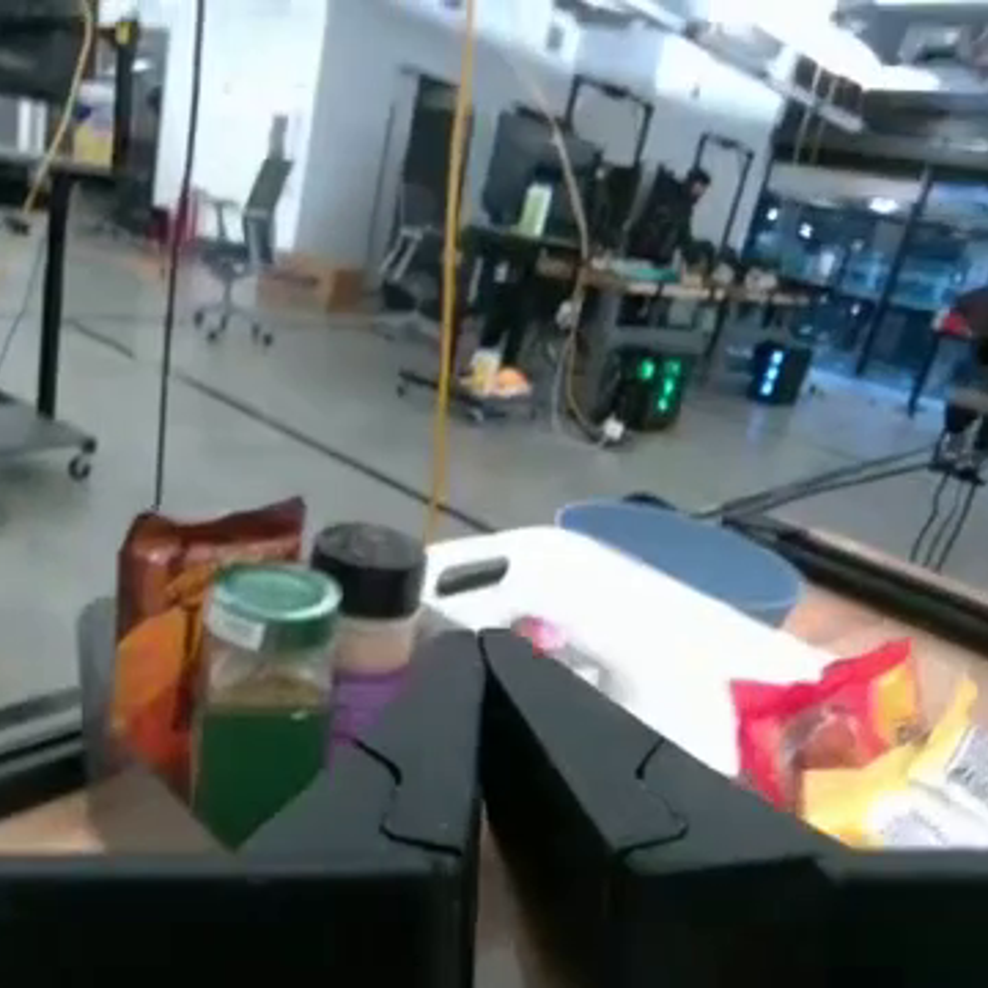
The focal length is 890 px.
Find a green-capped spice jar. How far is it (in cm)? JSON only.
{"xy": [267, 673], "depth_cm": 28.6}
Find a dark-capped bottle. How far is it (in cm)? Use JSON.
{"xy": [371, 577], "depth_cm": 32.4}
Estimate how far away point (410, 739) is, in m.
0.075
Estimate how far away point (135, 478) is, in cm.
298.8
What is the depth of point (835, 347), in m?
5.117
